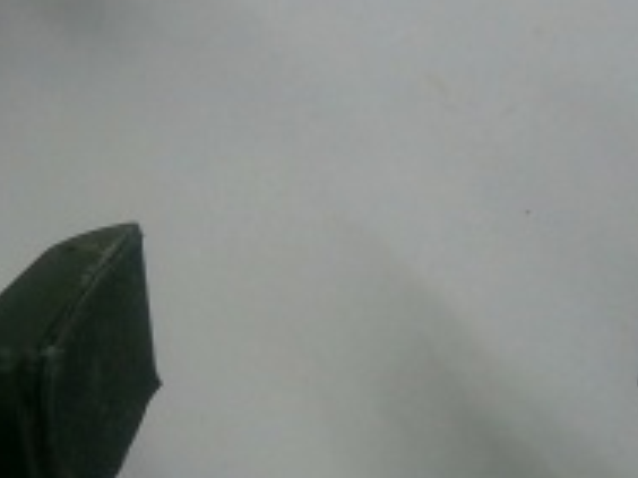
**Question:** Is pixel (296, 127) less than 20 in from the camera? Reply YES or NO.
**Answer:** YES

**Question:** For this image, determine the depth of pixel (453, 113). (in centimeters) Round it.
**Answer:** 20 cm

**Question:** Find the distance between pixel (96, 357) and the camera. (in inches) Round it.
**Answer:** 3 in

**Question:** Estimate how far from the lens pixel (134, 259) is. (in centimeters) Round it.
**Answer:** 10 cm

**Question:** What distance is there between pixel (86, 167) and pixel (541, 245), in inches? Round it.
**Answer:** 5 in

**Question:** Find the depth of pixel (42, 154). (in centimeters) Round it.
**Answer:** 22 cm

